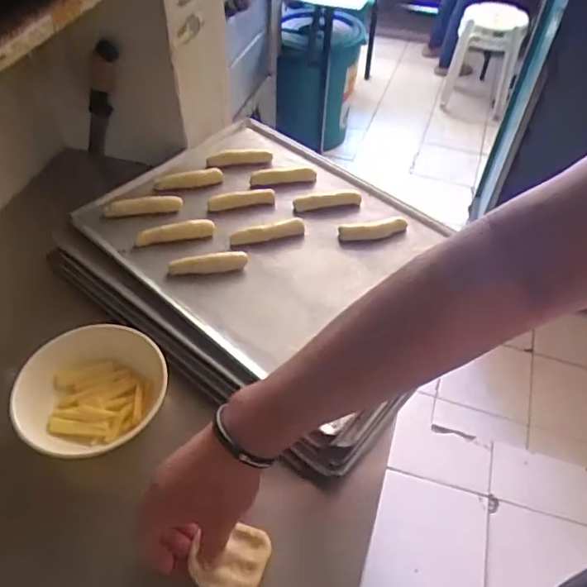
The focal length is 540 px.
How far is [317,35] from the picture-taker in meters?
2.34

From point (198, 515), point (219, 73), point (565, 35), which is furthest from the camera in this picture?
point (565, 35)

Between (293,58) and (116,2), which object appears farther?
(293,58)

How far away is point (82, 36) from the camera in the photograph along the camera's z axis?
2.264 ft

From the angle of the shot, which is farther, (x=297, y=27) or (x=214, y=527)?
(x=297, y=27)

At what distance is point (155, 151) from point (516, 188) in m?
1.52

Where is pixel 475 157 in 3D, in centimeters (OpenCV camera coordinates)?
(87.7, -65.4, 257.5)

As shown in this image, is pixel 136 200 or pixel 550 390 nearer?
pixel 136 200

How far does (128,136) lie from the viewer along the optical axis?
822 millimetres

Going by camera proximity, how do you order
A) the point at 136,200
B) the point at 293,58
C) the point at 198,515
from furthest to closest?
1. the point at 293,58
2. the point at 136,200
3. the point at 198,515

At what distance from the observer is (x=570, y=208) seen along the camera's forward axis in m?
0.32

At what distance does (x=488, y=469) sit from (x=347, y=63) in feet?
6.50

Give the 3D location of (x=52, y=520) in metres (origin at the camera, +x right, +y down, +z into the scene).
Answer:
(-0.235, 0.222, 0.523)

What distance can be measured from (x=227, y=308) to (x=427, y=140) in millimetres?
2234

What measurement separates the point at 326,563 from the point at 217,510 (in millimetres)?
162

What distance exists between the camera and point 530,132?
1.75m

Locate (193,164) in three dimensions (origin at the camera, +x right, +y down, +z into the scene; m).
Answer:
(-0.138, -0.179, 0.744)

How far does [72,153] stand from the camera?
855 mm

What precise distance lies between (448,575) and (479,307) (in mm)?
1088

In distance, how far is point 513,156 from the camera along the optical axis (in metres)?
1.83

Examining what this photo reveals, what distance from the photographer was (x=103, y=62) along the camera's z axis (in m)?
0.72

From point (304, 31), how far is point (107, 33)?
5.986ft

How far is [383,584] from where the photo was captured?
1198mm
